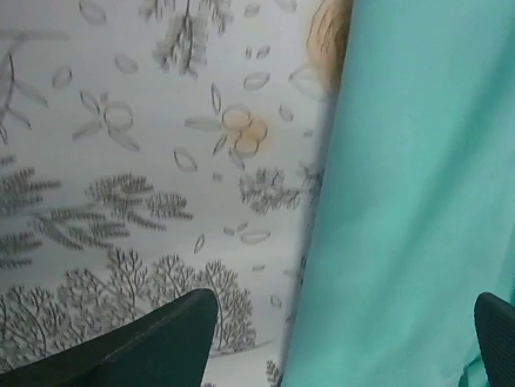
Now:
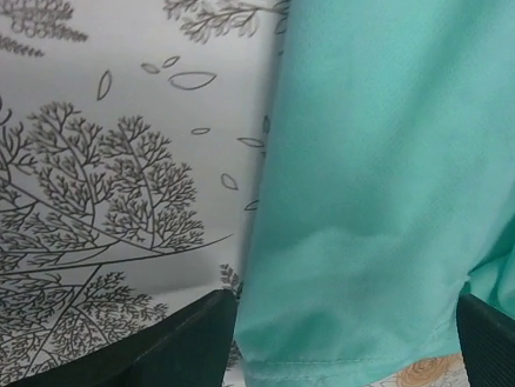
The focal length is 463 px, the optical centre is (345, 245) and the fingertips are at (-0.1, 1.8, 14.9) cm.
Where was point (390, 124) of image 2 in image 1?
[393, 259]
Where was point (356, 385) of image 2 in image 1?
out of view
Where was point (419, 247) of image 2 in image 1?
[420, 346]
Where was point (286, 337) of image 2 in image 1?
out of view
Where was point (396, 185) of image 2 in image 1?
[399, 300]
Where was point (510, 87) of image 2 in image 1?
[480, 230]
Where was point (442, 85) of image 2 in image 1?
[429, 231]
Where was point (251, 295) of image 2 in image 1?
[288, 385]
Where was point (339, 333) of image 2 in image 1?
out of view
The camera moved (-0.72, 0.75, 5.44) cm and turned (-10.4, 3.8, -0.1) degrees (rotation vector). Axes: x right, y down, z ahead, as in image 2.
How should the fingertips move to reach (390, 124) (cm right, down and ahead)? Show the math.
In image 1: (393, 259)
Lens distortion: small
With the camera's turn undone = (393, 259) rotated by (10.4, -3.8, 0.1) degrees = (362, 175)
Shift in y = 175 - 124 = 51 px
Pixels from centre = 175 - 245 = -70 px
Depth = (focal length * move down - pixels from centre * move ahead) / shift = (463 * 0.75 - (-70) * 5.44) / 51 = (347.25 - (-380.8)) / 51 = 728.05 / 51 = 14.3 cm
Right of the camera = (x - centre x) * depth / focal length = (390 - 345) * 14.3 / 463 = 1.4 cm
Down from the camera = (y - centre y) * depth / focal length = (124 - 245) * 14.3 / 463 = -3.7 cm
From the fingertips = (right, down, depth) - fingertips = (1.4, -3.7, 14.3) - (-0.1, 1.8, 14.9) = (1.5, -5.5, -0.6) cm
Between the fingers? no
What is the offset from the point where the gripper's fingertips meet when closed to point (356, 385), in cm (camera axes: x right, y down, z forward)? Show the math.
In image 1: out of view, so can't triangulate
Depth ≈ 18.7 cm
Right of the camera = (x - centre x) * depth / focal length = (356 - 345) * 18.7 / 463 = 0.4 cm
Down from the camera = (y - centre y) * depth / focal length = (385 - 245) * 18.7 / 463 = 5.7 cm
From the fingertips = (right, down, depth) - fingertips = (0.4, 5.7, 18.7) - (-0.1, 1.8, 14.9) = (0.5, 3.9, 3.8) cm
Between the fingers? no
